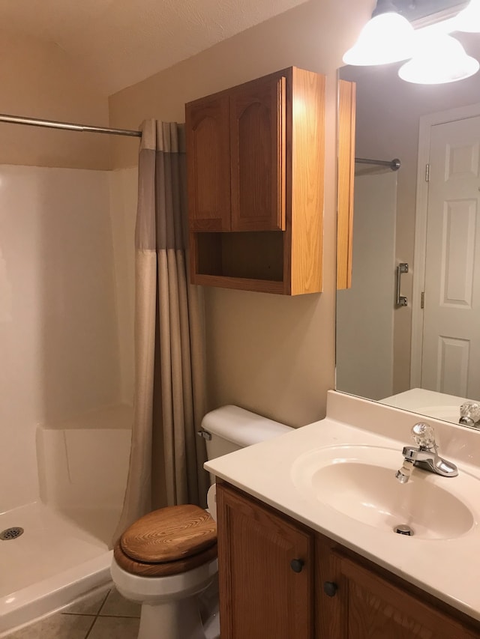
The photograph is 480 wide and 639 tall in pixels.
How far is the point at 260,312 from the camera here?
1.96 m

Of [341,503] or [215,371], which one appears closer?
[341,503]

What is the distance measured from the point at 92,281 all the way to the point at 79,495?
1.11 m

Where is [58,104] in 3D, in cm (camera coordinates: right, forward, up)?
(-90, 259, 107)

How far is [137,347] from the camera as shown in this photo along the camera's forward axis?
2.11 metres

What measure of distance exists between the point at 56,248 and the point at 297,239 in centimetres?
150

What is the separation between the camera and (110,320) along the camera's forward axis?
286cm

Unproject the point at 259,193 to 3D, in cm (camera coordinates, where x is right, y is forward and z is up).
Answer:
(6, 163, 39)

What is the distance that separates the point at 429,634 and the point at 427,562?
120 mm

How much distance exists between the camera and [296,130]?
5.05ft

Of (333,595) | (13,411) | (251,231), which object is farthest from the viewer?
(13,411)

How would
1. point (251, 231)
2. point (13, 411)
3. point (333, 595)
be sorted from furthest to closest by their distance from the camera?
point (13, 411)
point (251, 231)
point (333, 595)

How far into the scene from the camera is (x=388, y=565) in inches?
38.2

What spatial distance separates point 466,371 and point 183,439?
1.18 meters

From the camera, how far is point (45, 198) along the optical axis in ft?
8.38

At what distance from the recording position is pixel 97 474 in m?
2.65

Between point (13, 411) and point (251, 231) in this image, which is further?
point (13, 411)

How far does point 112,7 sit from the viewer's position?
6.61ft

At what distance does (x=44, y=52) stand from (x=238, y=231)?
1.53m

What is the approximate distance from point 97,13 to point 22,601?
2.28 meters

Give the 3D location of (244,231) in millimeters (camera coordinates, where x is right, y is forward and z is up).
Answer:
(17, 1838, 310)

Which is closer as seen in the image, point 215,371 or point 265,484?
point 265,484

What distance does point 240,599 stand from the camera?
4.53 ft
